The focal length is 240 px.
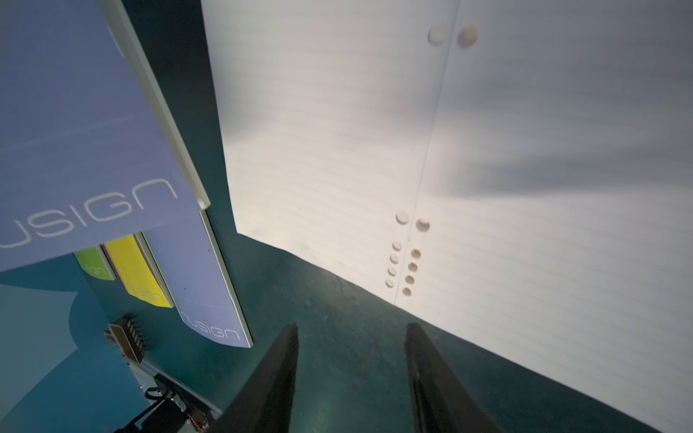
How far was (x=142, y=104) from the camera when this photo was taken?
11.5 centimetres

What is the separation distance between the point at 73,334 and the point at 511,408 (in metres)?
0.890

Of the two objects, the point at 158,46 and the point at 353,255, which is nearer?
the point at 353,255

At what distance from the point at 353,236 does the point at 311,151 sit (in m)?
0.059

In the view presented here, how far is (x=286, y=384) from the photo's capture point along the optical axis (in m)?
0.085

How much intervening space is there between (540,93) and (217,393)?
53.9 centimetres

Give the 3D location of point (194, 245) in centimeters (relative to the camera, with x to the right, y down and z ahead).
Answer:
(-16.3, 3.7, 26.2)

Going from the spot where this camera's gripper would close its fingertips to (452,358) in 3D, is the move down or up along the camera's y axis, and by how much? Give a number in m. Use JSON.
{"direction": "down", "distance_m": 0.043}

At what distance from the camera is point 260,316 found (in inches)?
10.19

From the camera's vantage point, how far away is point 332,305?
200mm

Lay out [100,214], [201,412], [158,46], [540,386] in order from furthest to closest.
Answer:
[201,412] → [158,46] → [540,386] → [100,214]

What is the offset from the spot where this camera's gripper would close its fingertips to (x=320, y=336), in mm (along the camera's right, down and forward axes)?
(-23, 58, 125)

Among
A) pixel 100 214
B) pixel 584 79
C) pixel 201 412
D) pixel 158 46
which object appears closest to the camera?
pixel 584 79

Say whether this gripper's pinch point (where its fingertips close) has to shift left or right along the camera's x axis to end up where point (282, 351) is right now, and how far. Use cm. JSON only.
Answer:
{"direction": "left", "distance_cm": 2.2}

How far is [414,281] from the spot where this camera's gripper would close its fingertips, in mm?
74

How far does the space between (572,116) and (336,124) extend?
106 millimetres

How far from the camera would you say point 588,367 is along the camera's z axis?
12.5 cm

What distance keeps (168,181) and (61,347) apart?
79.4 cm

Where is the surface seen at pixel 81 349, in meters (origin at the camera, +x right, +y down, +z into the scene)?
(-0.652, 0.325, 0.598)

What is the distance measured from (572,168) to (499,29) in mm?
61

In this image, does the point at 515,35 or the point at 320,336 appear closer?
the point at 515,35

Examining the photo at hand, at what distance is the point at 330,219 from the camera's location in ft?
0.554

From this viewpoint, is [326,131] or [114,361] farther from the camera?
[114,361]

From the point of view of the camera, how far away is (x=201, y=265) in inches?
10.58

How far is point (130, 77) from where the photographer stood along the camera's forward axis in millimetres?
111

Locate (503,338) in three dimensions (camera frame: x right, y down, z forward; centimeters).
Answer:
(9.2, 7.1, 14.1)

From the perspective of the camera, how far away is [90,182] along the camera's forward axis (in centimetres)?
11.6
